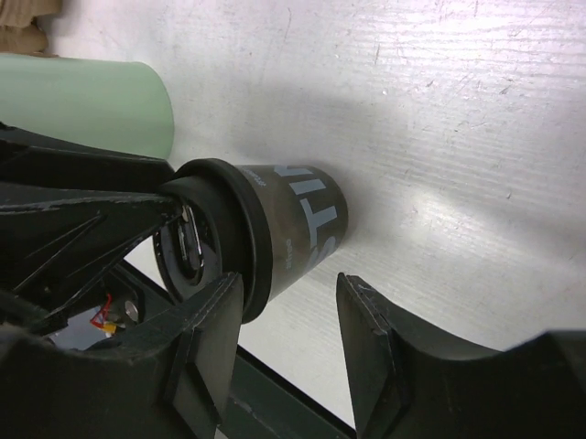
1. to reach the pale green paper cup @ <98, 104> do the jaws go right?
no
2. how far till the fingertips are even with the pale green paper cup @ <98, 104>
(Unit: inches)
6.8
